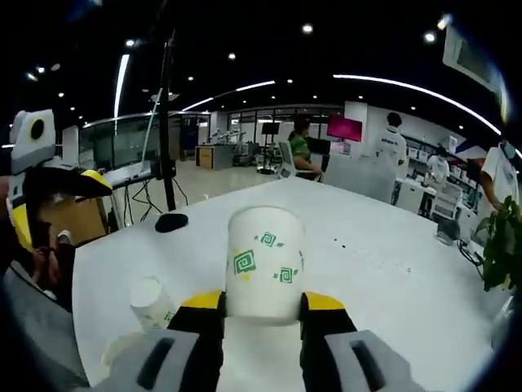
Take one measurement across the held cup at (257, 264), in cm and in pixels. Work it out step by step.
Physical span ≈ 5.2 cm
Endpoints: (226, 264), (303, 266)
Apparent span = sqrt((303 - 226)^2 + (266 - 264)^2) = 77 px
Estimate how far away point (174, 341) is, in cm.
4.6
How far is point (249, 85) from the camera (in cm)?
378.2
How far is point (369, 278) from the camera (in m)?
0.29
